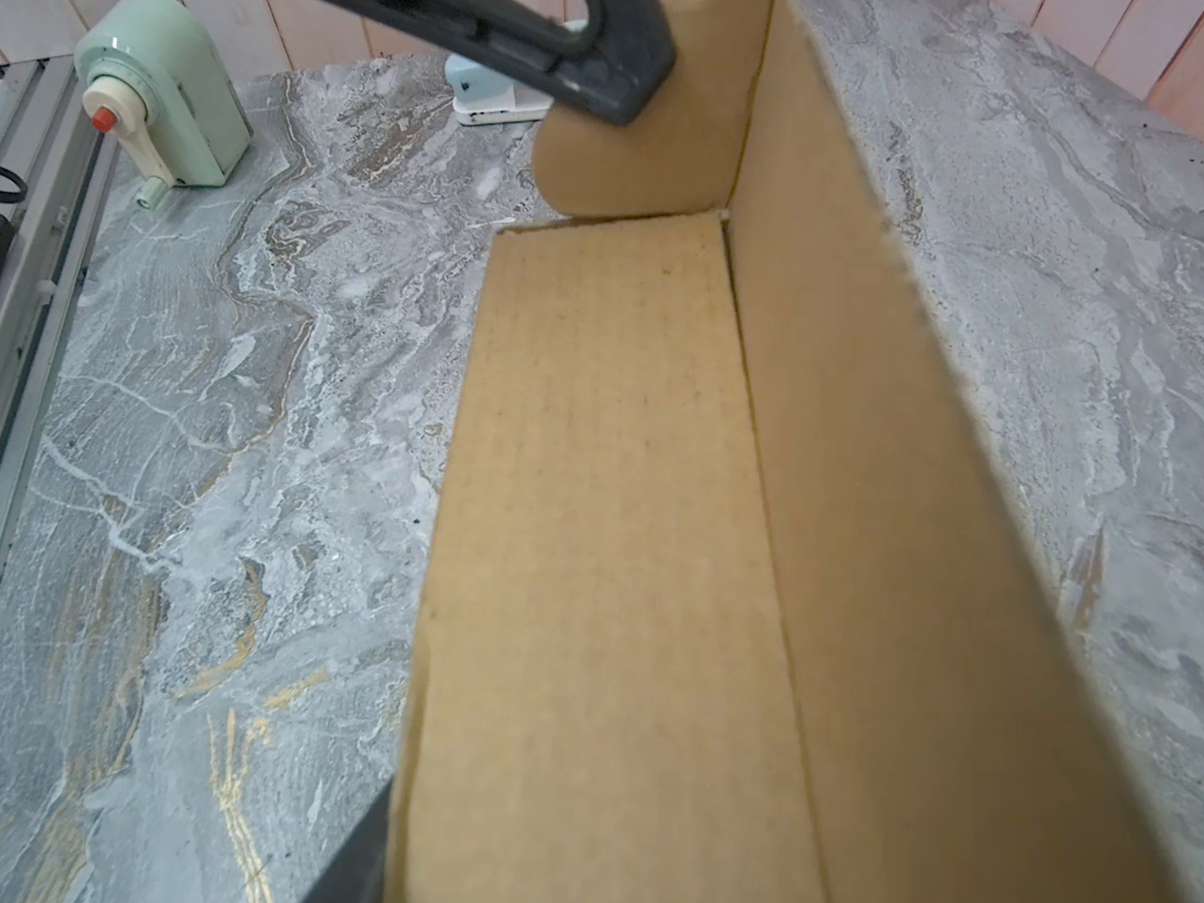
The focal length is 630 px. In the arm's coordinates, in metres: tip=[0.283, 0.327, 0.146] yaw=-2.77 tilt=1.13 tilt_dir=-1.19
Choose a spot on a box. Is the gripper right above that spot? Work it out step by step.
Box: pixel (719, 747)
Going straight down, the gripper lands at: (611, 876)
Offset right in the image ≈ 0.012 m
Offset up in the image ≈ -0.002 m
Image right, in the arm's axes = (cos(yaw), sin(yaw)) = (cos(-2.77), sin(-2.77)) = (-0.932, -0.363)
Image up, in the arm's axes = (-sin(yaw), cos(yaw)) = (0.363, -0.932)
Move = offset right × image right + offset up × image up = 0.012 × (-0.932, -0.363) + (-0.002) × (0.363, -0.932) = (-0.012, -0.002) m
New position = tip + move = (0.283, 0.327) + (-0.012, -0.002) = (0.271, 0.325) m
Length of the move = √((-0.012)² + (-0.002)²) = 0.012 m
Lined up (within 0.02 m)? 0.012 < 0.02, so yes
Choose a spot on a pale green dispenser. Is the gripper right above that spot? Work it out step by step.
Pale green dispenser: pixel (156, 96)
Going straight down, the gripper lands at: (611, 876)
Offset right in the image ≈ -0.264 m
Offset up in the image ≈ 0.343 m
Image right, in the arm's axes = (cos(yaw), sin(yaw)) = (cos(-2.77), sin(-2.77)) = (-0.932, -0.363)
Image up, in the arm's axes = (-sin(yaw), cos(yaw)) = (0.363, -0.932)
Move = offset right × image right + offset up × image up = -0.264 × (-0.932, -0.363) + 0.343 × (0.363, -0.932) = (0.371, -0.224) m
New position = tip + move = (0.283, 0.327) + (0.371, -0.224) = (0.654, 0.103) m
Length of the move = √(0.371² + (-0.224)²) = 0.433 m
Lined up (within 0.02 m)? 0.433 ≥ 0.02, so no
